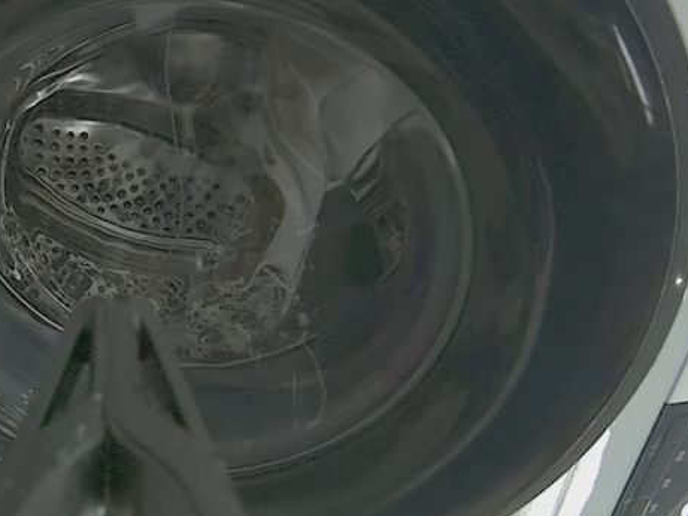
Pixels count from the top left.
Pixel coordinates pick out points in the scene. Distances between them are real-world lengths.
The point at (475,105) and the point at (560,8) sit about 49 mm from each other.
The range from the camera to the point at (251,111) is 374 mm.
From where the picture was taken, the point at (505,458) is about 440 mm away.
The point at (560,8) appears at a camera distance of 315 mm.
